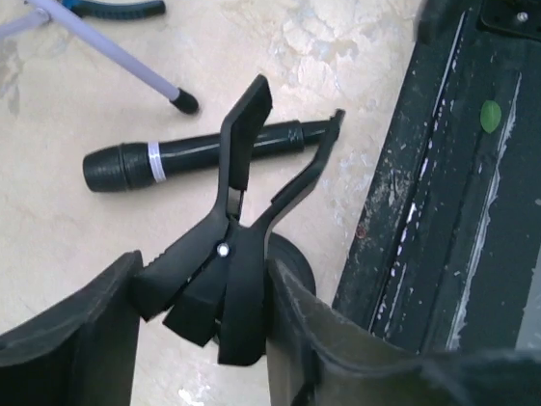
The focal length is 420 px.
Give the depth of pixel (500, 338) relative to the camera. In millimetres, please. -> 366
Tell me: pixel (150, 75) or pixel (373, 7), which is nearer the camera? -> pixel (150, 75)
quick q: pixel (216, 38) under 690 mm from the cam? Yes or no? -> yes
Let me know the depth of pixel (421, 106). In millimetres, please. -> 420
Camera distance of pixel (382, 97) in millimetres? -> 420
What distance separates pixel (367, 172) from the camera in millimetres? -> 403
